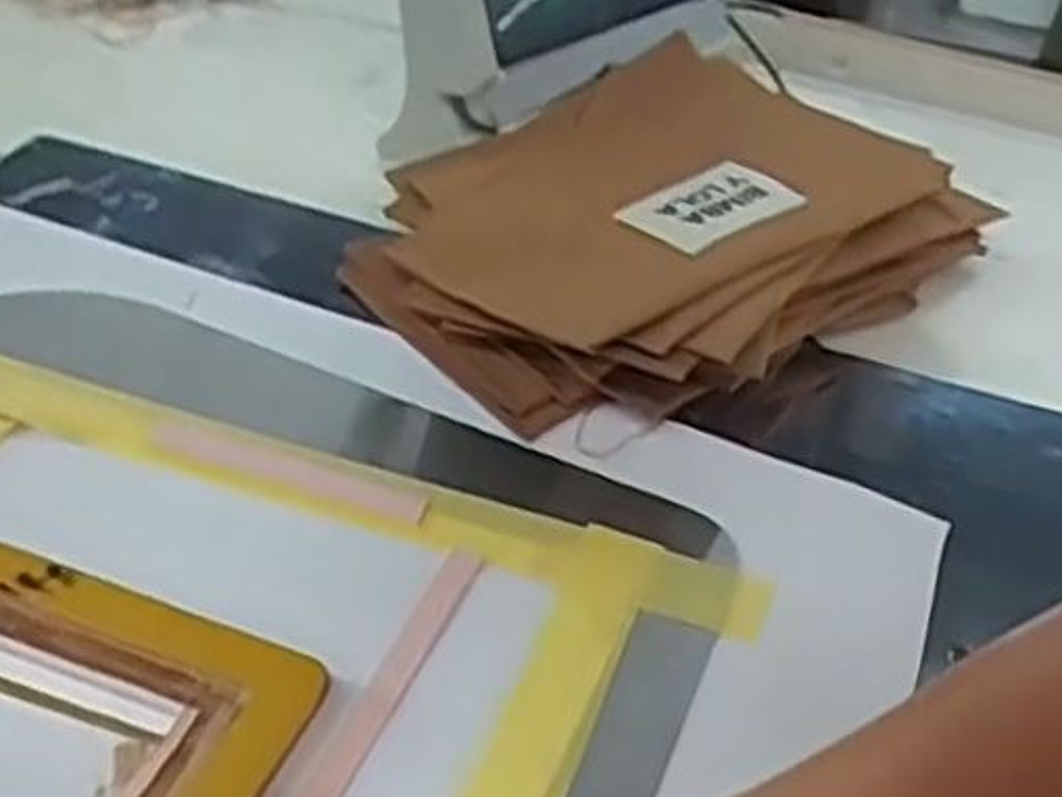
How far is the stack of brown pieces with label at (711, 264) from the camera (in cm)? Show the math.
Endpoints: (343, 281), (1000, 211)
Physical size ≈ 25.4 cm
Size in pixels = √((1000 - 343)² + (281 - 211)²) = 661 px
Focal length ≈ 1360 px
Distance from the camera = focal length · physical size / size in pixels = 1360 · 25.4 / 661 = 52.3 cm
